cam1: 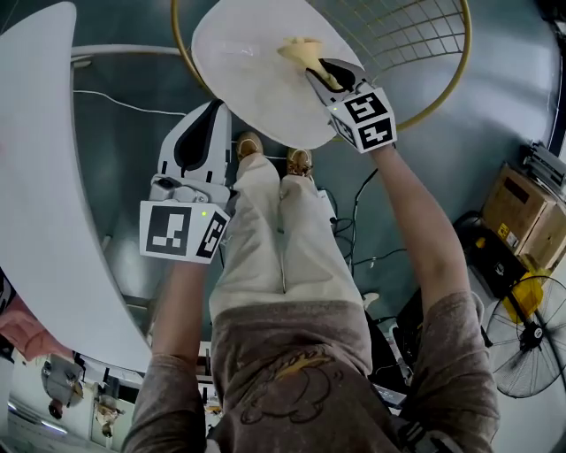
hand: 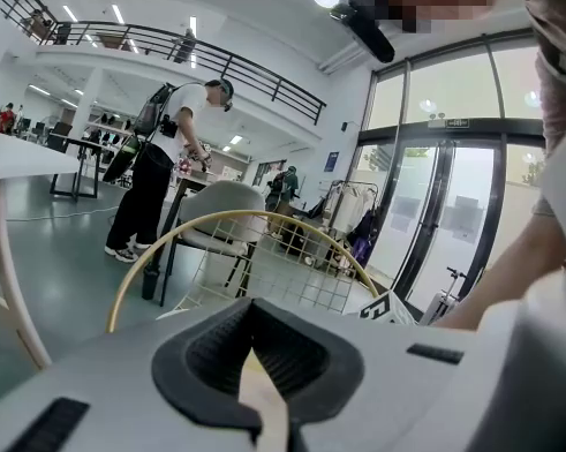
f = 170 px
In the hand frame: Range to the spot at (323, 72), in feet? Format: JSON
{"estimate_ft": 13}
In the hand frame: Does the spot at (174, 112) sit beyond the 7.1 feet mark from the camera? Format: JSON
{"estimate": false}
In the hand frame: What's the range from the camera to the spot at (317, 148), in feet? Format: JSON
{"estimate_ft": 14}
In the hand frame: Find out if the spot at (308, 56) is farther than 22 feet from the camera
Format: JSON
{"estimate": false}
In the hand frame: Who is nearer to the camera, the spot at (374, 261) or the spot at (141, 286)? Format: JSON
{"estimate": "spot at (141, 286)"}
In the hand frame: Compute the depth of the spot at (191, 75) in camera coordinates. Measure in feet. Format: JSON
{"estimate_ft": 8}
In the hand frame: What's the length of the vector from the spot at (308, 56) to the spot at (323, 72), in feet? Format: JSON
{"estimate_ft": 2}
